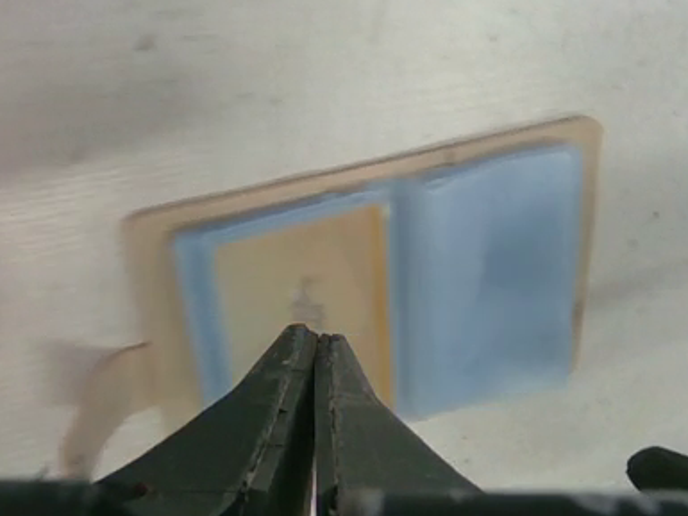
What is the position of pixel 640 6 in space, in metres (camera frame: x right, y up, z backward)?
(0.097, 0.083, -0.253)

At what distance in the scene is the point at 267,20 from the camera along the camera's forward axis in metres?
0.204

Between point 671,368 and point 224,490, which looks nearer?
point 224,490

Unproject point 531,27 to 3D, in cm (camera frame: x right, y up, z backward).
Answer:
(5.8, 7.1, -23.9)

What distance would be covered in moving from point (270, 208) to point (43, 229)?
63 millimetres

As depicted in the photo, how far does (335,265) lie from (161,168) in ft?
0.199

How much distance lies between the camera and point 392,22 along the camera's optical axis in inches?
8.62

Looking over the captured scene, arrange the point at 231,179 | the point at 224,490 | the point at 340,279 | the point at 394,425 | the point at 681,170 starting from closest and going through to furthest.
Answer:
1. the point at 224,490
2. the point at 394,425
3. the point at 231,179
4. the point at 340,279
5. the point at 681,170

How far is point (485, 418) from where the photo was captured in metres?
0.307

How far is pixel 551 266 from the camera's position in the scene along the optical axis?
0.277 metres

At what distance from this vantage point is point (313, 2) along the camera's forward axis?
207 millimetres

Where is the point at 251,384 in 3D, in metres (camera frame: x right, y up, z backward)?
(-0.013, -0.018, -0.111)

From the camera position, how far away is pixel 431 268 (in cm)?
24.9

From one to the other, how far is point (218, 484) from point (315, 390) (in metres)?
0.033

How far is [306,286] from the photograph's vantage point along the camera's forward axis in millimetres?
238

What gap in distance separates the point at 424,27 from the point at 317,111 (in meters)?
0.040

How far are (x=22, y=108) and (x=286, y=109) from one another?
69 mm

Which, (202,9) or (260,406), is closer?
(260,406)

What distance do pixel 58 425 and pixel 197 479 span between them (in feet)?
0.553

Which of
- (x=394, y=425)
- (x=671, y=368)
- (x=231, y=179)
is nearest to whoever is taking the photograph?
(x=394, y=425)

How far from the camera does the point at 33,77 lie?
186 millimetres

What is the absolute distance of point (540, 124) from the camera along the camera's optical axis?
256 mm

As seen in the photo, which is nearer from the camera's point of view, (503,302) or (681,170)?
(503,302)
